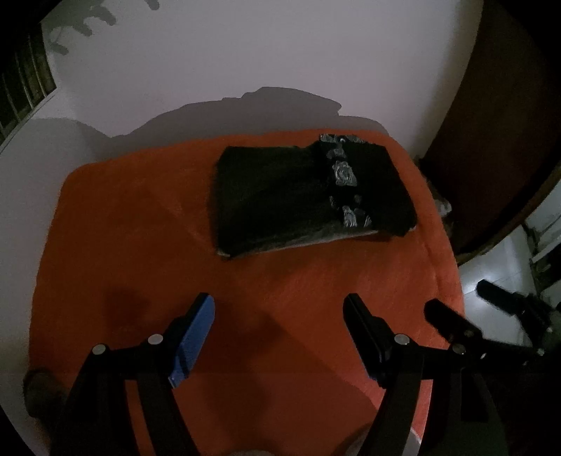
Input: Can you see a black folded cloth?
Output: Yes.
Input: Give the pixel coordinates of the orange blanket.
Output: (140, 228)
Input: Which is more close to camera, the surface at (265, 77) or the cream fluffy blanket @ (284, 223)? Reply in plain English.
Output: I can't find the cream fluffy blanket in this picture.
